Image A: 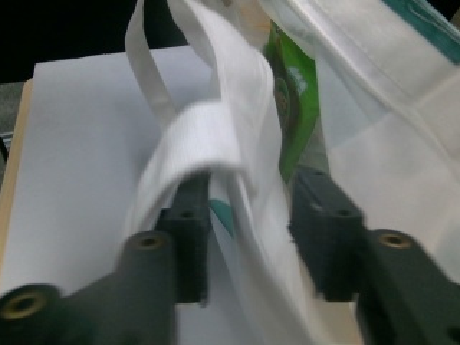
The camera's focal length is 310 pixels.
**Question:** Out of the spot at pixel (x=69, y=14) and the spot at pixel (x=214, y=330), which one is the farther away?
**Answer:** The spot at pixel (x=69, y=14).

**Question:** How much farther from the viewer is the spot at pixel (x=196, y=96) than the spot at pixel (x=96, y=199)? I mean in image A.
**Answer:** 10.1 cm.

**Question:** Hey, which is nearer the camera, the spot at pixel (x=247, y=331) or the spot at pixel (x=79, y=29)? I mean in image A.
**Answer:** The spot at pixel (x=247, y=331).

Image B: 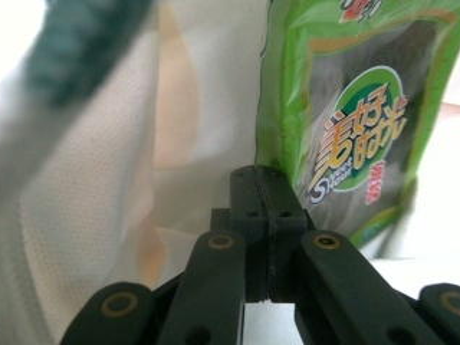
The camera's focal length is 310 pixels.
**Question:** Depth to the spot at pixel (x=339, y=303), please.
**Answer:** 5.4 cm.

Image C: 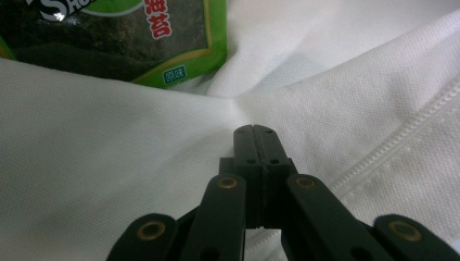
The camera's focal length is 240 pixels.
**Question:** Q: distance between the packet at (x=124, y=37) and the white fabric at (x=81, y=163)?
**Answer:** 5.8 cm.

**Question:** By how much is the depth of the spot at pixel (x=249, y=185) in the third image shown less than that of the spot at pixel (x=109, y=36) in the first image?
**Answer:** 109.4 cm.

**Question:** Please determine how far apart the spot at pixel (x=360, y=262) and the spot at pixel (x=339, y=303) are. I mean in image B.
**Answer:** 1.3 cm.

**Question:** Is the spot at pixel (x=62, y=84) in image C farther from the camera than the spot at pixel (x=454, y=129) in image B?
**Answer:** No.

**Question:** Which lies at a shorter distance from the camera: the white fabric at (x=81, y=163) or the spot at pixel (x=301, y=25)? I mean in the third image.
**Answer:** The white fabric at (x=81, y=163).

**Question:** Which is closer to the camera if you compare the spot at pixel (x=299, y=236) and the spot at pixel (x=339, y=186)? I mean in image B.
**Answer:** The spot at pixel (x=299, y=236).

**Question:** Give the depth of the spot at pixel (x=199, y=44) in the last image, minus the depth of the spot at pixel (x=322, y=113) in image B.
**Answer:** 3.1 cm.

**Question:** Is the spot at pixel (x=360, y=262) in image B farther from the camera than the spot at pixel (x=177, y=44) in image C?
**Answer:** No.

